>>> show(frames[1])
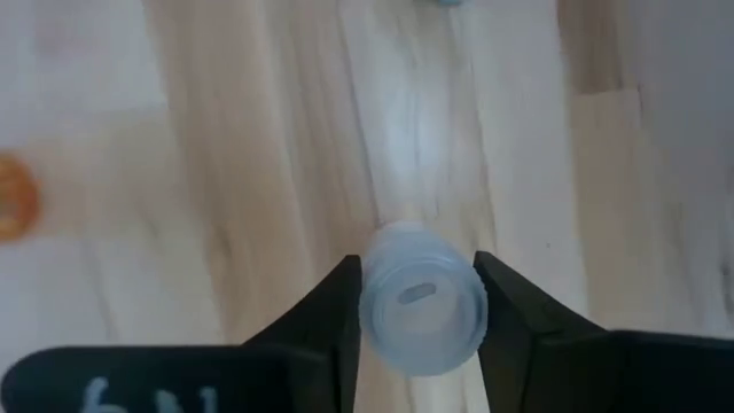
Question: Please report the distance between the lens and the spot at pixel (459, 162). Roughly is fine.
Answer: Approximately 174 mm

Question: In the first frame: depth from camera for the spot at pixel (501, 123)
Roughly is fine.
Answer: Approximately 175 mm

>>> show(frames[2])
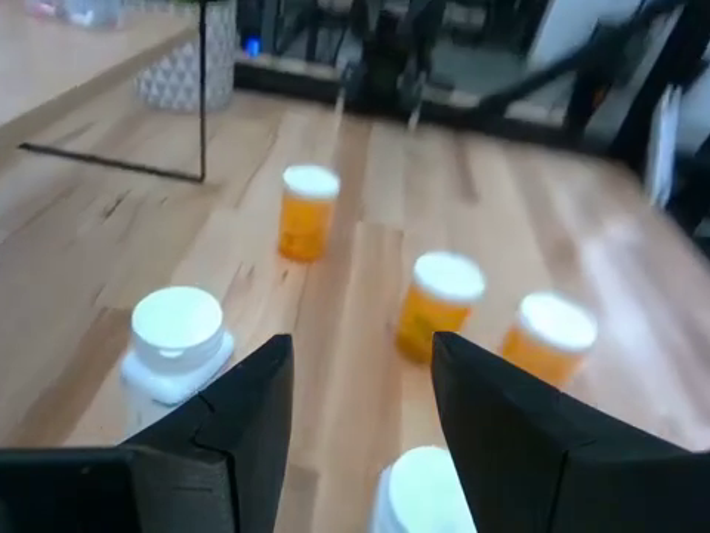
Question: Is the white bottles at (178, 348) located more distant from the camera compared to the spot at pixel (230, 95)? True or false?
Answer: False

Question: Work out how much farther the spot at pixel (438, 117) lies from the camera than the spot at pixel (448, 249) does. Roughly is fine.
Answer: Approximately 254 mm

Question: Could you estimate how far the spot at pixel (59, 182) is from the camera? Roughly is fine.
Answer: Approximately 418 mm

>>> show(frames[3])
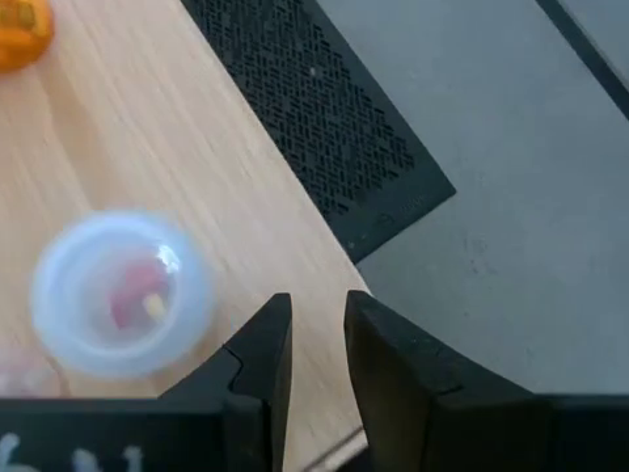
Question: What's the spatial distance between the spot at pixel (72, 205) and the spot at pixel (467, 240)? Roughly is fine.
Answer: Approximately 1219 mm

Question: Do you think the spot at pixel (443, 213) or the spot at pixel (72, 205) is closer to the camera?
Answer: The spot at pixel (72, 205)

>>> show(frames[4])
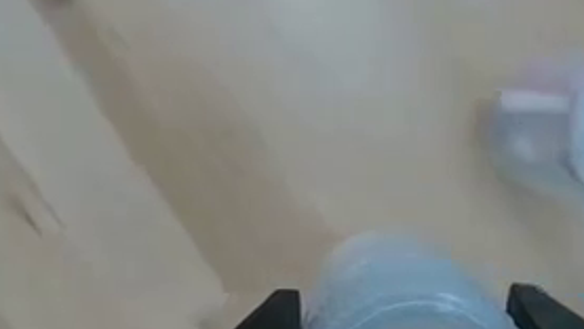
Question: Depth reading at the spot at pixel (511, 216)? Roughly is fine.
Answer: Approximately 175 mm

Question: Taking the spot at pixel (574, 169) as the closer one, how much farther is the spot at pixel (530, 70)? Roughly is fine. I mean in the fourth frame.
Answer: Approximately 42 mm

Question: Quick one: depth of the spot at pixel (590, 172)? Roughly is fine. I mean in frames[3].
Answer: Approximately 1369 mm

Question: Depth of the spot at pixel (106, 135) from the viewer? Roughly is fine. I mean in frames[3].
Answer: Approximately 143 mm

